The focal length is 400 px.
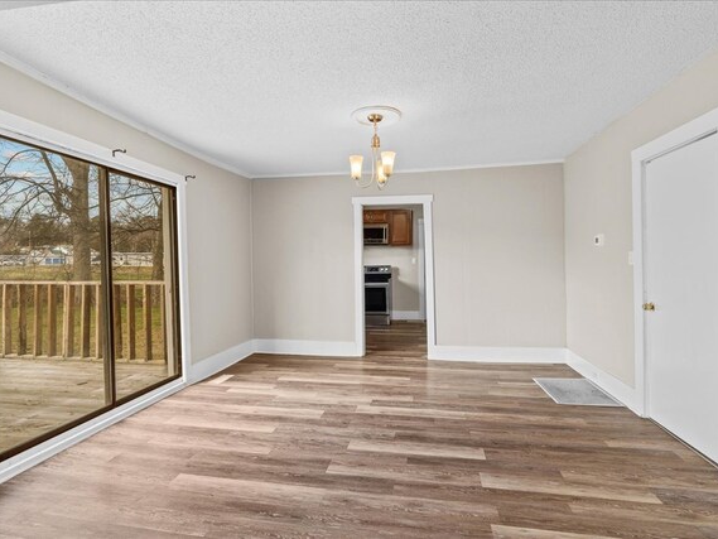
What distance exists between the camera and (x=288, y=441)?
275 centimetres

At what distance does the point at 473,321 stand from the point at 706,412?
103 inches

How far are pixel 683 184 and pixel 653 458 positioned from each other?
1.73 meters

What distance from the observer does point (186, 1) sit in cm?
178

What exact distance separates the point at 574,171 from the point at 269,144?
327 cm

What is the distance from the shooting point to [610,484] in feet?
7.11

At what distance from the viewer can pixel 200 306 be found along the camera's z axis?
4229 mm

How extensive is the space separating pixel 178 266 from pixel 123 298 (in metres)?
0.65

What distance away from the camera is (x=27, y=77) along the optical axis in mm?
2417

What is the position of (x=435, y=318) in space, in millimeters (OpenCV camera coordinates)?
(967, 618, 5006)

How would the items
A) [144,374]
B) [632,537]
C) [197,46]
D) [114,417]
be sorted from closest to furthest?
[632,537], [197,46], [114,417], [144,374]

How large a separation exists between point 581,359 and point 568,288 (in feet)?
2.73

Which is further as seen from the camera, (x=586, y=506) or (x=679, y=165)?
(x=679, y=165)

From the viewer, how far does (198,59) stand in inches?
90.0

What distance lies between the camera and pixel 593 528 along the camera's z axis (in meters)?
1.81

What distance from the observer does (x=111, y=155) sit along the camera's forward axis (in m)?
3.05

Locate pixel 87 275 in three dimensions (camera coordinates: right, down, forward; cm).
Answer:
(-202, 5, 298)

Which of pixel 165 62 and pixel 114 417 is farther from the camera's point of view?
pixel 114 417

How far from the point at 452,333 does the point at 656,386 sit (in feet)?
7.56

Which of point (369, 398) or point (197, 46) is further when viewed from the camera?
point (369, 398)

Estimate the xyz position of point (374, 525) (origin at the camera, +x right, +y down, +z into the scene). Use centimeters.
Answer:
(7, 119, 186)

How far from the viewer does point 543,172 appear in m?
4.75

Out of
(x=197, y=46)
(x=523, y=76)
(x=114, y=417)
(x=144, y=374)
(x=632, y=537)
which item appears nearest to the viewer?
(x=632, y=537)
